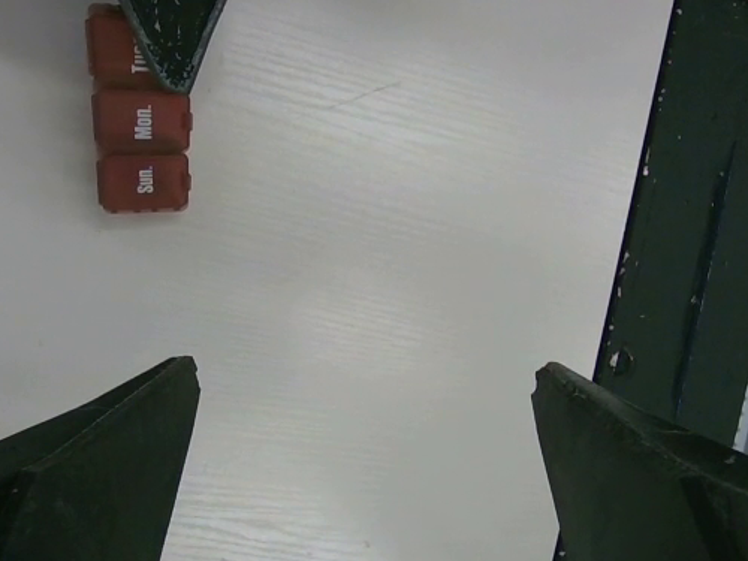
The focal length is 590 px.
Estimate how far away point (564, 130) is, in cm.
34.8
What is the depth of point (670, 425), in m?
0.10
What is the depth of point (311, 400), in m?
0.32
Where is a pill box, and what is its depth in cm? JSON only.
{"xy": [135, 183], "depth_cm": 26.5}
